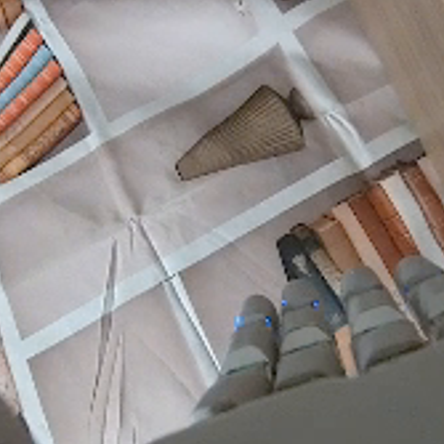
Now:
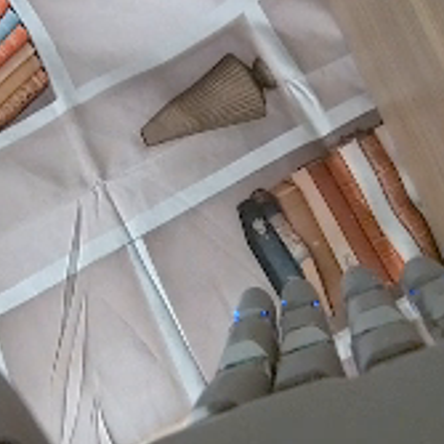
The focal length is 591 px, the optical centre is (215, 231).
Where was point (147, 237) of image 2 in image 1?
[184, 275]
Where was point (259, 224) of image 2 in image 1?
[299, 261]
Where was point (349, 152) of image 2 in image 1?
[391, 185]
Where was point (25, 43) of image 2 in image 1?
[57, 78]
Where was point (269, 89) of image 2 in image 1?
[307, 120]
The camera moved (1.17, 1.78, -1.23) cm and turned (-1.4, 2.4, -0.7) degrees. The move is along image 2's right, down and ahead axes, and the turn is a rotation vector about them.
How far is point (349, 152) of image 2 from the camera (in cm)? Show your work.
Match in image 1: (391, 185)
Lens distortion: small, but non-square pixels can throw off triangulation
Estimated depth ≈ 53.0 cm
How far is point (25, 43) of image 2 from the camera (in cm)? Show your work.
Match in image 1: (57, 78)
Lens distortion: small, but non-square pixels can throw off triangulation
Estimated depth ≈ 63.1 cm
